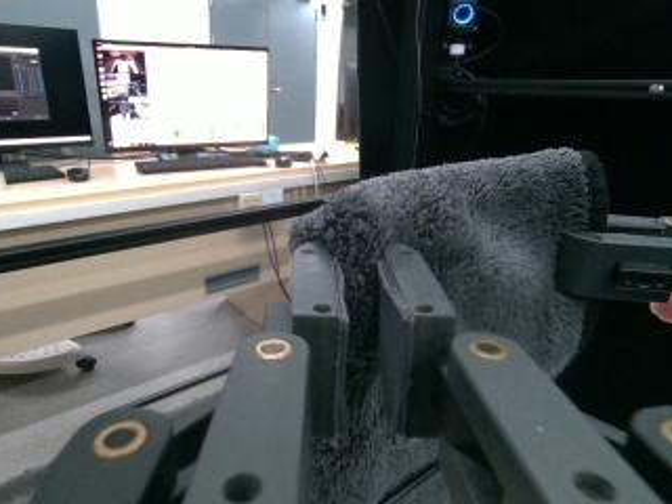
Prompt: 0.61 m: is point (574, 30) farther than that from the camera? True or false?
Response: True

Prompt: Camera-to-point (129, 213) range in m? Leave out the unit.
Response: 1.199

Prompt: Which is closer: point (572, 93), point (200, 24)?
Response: point (572, 93)

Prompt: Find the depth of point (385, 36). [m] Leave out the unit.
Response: 1.283

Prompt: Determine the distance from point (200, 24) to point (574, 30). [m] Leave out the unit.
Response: 3.606

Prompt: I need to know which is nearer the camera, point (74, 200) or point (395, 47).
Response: point (74, 200)

